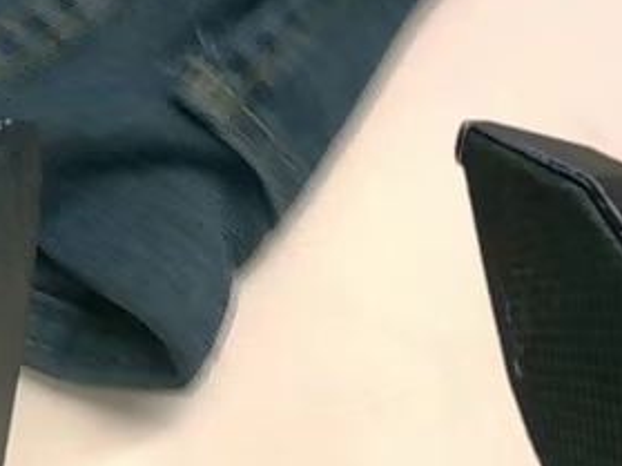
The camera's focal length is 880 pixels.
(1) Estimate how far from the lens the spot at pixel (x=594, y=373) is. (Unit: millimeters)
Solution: About 76 mm.
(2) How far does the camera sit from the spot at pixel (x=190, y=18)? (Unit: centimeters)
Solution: About 19.2 cm.
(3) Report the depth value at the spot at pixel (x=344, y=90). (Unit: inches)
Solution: About 8.0 in.
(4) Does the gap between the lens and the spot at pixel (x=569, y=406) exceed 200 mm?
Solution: No.
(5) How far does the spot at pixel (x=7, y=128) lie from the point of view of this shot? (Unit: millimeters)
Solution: About 82 mm.
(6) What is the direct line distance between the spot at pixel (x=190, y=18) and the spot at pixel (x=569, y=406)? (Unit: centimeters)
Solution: About 13.6 cm.
